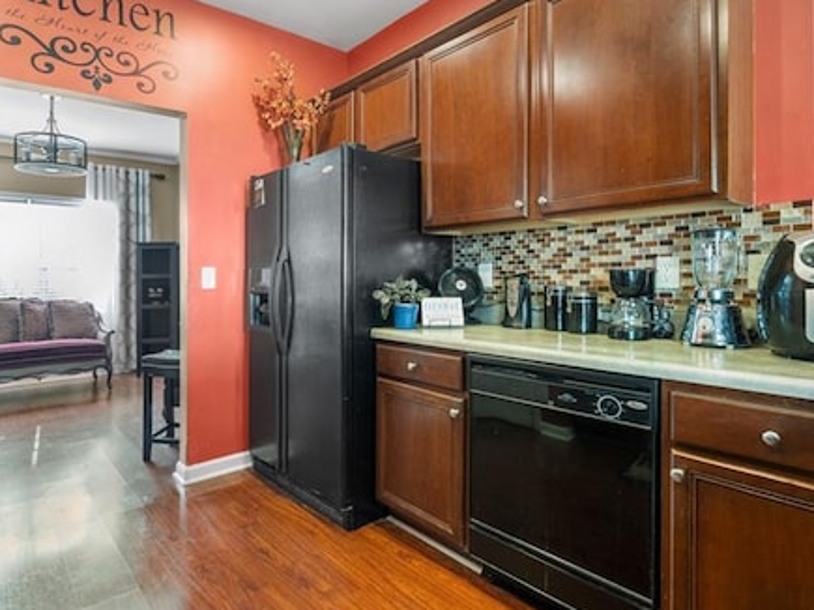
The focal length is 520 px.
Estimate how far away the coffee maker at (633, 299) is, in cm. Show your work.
Opposite edges: (631, 267), (631, 340)
True span ≈ 28.1 cm
Span in the image = 340 − 267 = 73 px
Distance from the camera = focal length × true span ÷ span in the image = 520 × 28.1 ÷ 73 = 200.2 cm
